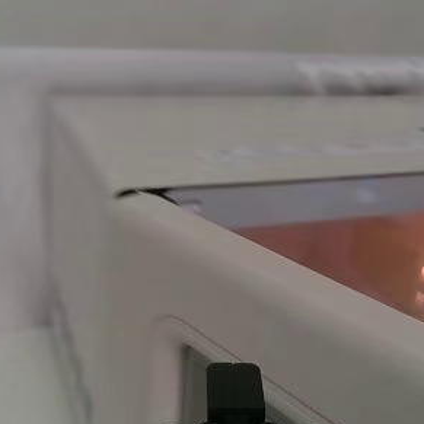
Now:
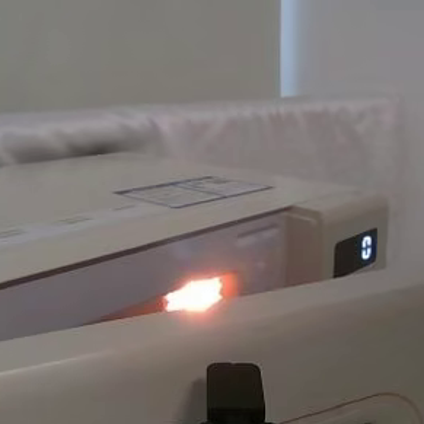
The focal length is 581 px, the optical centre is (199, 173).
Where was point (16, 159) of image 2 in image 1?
[326, 91]
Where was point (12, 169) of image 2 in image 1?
[322, 99]
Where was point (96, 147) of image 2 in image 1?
[387, 89]
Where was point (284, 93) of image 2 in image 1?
out of view
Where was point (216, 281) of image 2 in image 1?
out of view
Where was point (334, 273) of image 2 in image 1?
out of view
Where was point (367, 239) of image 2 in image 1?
out of view
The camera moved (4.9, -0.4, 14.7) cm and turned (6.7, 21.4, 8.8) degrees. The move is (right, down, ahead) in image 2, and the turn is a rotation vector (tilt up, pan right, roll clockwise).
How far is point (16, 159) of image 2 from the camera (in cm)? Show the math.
Same point in image 1: (326, 91)
Lens distortion: small
Corrected for the turn = (326, 91) rotated by (-6.7, -21.4, -8.8) degrees = (98, 159)
Shift in x = 98 - 16 = 82 px
Pixels from centre = 98 - 199 = -101 px
Depth = (focal length * move right - pixels from centre * move ahead) / shift = (581 * 4.9 - (-101) * 14.7) / 82 = (2846.9 - (-1484.7)) / 82 = 4331.6 / 82 = 52.8 cm
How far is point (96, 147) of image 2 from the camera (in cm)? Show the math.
Same point in image 1: (387, 89)
Lens distortion: small
Corrected for the turn = (387, 89) rotated by (-6.7, -21.4, -8.8) degrees = (155, 150)
Shift in x = 155 - 96 = 59 px
Pixels from centre = 155 - 199 = -44 px
Depth = (focal length * move right - pixels from centre * move ahead) / shift = (581 * 4.9 - (-44) * 14.7) / 59 = (2846.9 - (-646.8)) / 59 = 3493.7 / 59 = 59.2 cm
